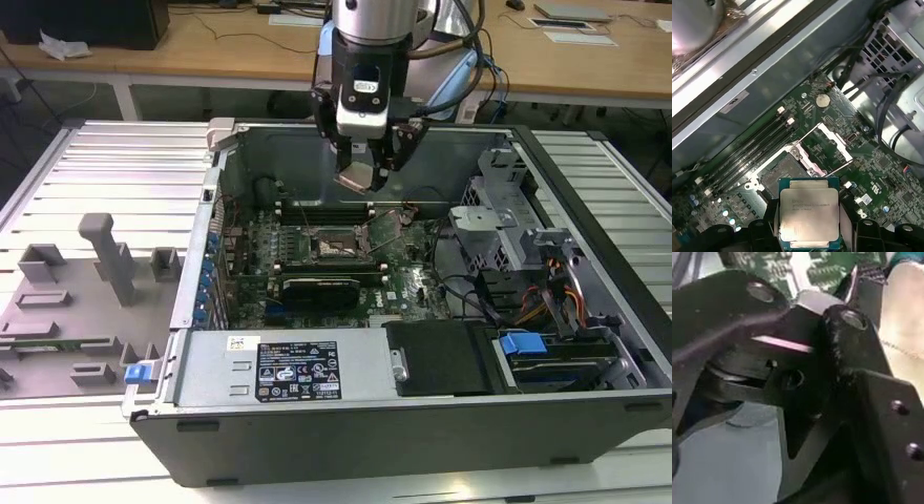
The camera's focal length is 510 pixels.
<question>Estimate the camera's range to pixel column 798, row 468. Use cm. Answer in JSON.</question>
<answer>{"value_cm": 10.2}</answer>
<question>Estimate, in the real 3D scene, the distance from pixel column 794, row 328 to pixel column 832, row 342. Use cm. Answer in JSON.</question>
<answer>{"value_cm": 1.2}</answer>
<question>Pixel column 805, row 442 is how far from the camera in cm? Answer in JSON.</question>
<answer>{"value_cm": 10.4}</answer>
